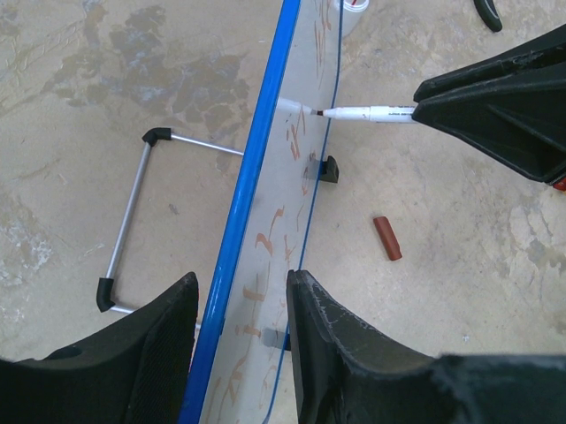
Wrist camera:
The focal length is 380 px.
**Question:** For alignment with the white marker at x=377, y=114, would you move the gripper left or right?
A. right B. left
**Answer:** A.

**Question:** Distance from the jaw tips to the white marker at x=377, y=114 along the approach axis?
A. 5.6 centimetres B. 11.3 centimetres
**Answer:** B.

